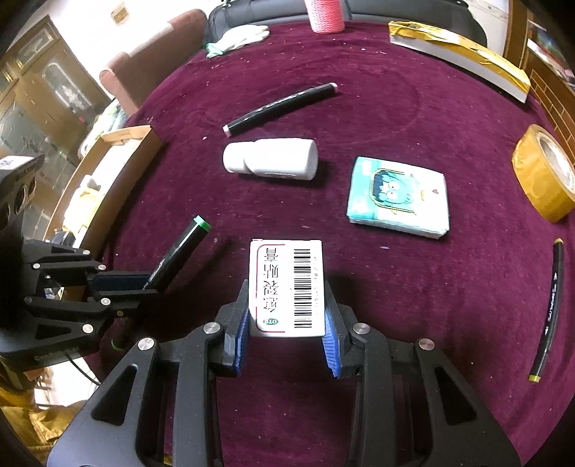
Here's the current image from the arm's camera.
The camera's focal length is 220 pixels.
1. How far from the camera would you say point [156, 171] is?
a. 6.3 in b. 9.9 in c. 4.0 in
b. 9.9 in
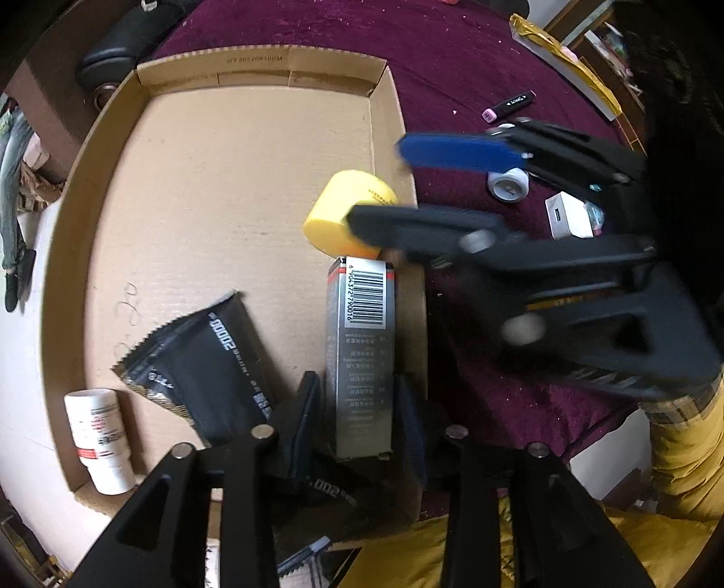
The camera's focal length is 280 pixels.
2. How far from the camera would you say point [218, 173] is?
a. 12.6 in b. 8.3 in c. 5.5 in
c. 5.5 in
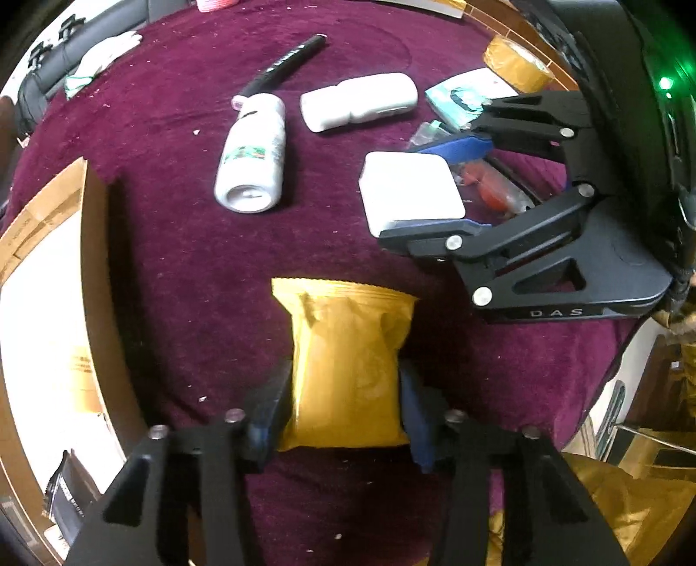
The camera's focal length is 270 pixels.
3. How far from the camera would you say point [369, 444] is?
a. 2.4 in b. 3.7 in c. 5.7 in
b. 3.7 in
